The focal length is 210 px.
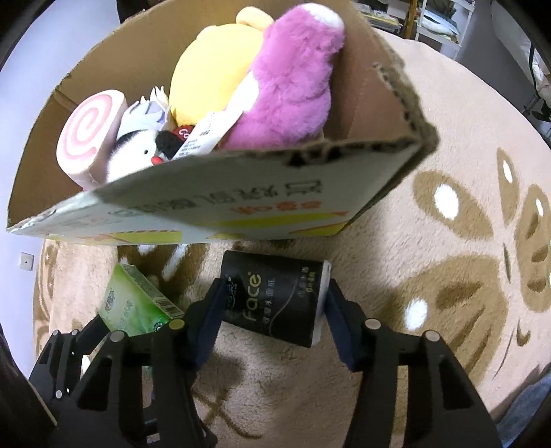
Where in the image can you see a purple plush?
(293, 79)

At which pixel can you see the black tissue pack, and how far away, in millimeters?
[275, 299], 109 millimeters

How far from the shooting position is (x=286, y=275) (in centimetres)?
11.0

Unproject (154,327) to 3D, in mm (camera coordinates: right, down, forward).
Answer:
(-80, 65, 113)

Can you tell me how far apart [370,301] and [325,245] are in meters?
0.048

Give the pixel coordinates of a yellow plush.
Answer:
[216,65]

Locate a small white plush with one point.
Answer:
[134, 151]

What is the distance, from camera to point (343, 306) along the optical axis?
91 mm

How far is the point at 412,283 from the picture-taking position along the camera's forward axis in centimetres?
11.7

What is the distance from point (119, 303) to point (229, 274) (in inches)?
3.76

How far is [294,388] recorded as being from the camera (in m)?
0.115

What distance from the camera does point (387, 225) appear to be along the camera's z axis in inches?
5.01

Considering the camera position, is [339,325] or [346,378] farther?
[346,378]

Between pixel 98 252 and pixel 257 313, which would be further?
pixel 98 252

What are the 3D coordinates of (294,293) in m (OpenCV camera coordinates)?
(0.010, 0.033, 0.106)

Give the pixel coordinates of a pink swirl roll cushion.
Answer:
[90, 137]

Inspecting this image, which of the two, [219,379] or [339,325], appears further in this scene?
[219,379]

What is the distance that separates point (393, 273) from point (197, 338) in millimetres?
119

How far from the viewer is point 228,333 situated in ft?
0.428

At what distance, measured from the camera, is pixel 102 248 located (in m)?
0.161

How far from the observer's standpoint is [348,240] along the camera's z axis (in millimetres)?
130

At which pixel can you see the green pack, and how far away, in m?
(137, 306), 0.119 m

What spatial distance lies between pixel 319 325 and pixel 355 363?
1.61 inches
